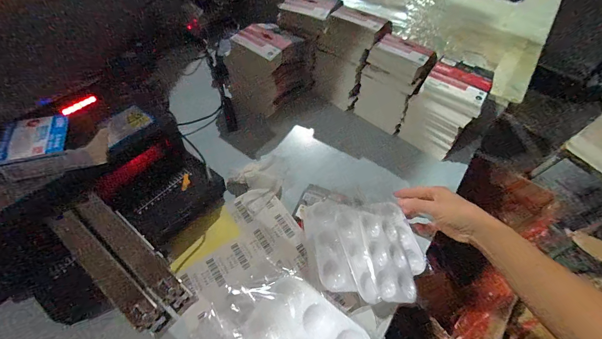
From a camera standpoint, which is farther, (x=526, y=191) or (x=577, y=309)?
(x=526, y=191)

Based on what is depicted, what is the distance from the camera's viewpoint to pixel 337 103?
24.77 inches

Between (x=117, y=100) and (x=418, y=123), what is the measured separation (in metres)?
0.563

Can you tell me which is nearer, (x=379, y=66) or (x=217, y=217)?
(x=217, y=217)

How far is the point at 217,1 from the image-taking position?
2.392 ft

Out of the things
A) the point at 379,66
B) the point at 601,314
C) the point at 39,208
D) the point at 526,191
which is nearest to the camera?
the point at 601,314

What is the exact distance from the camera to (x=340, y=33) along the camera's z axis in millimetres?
569

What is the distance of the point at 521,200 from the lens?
0.714 m

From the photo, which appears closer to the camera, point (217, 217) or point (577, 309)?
point (577, 309)

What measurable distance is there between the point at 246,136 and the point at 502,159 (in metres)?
0.607

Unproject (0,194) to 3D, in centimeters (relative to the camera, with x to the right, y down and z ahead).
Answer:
(-34.7, 2.9, 33.3)

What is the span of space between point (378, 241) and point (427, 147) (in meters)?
0.266

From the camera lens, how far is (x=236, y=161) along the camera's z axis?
0.536 metres

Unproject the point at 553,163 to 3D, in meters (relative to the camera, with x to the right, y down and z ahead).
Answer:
(0.834, -0.021, 0.954)

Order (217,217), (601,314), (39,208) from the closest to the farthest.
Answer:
(601,314) < (39,208) < (217,217)

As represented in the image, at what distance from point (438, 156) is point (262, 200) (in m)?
0.361

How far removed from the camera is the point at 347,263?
37.8 centimetres

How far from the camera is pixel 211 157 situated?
53.3cm

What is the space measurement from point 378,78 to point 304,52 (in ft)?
0.530

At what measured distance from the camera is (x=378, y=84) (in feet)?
1.897

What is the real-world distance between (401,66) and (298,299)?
446 millimetres

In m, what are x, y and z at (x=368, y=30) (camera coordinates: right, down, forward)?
(0.129, -0.263, 0.547)

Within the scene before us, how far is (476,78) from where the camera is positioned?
0.502 metres
